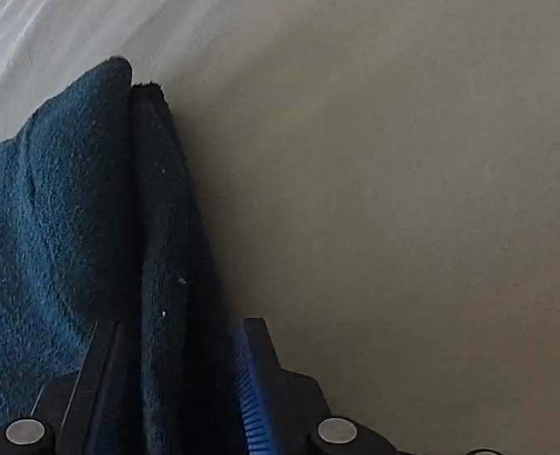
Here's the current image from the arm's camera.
What's the depth of the surface at (63, 435) in this frame? (in mm) A rough figure will do. Just the number. Answer: 75
Report the depth value at the surface at (76, 69). (in mm) A rough figure will do. Just the number. Answer: 251
Guess how far the surface at (485, 43) is from the lens. (in mm) A rough figure will do. Just the number. Answer: 142
Is the surface at (25, 58) or is the surface at (434, 448) the farther one from the camera? Answer: surface at (25, 58)
